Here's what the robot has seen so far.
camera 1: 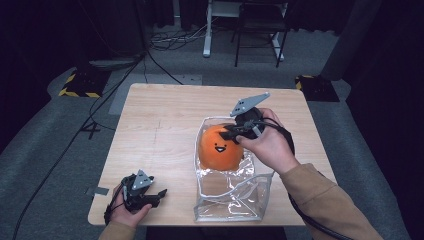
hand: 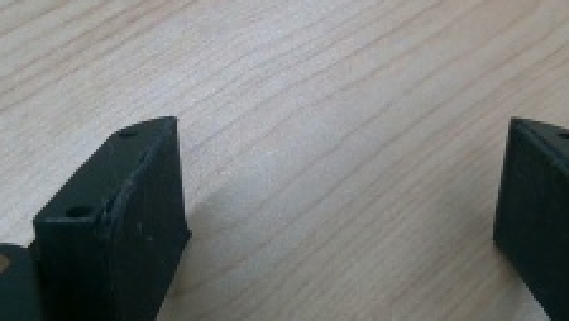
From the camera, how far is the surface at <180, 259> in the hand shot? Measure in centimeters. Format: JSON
{"answer_cm": 10.3}
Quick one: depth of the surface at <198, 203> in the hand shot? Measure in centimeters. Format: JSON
{"answer_cm": 10.8}
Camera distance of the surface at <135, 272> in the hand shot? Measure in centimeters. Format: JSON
{"answer_cm": 7.6}
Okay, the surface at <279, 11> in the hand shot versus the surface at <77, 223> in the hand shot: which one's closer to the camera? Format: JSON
{"answer": "surface at <77, 223> in the hand shot"}
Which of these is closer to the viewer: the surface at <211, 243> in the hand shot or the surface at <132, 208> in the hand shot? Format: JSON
{"answer": "surface at <132, 208> in the hand shot"}
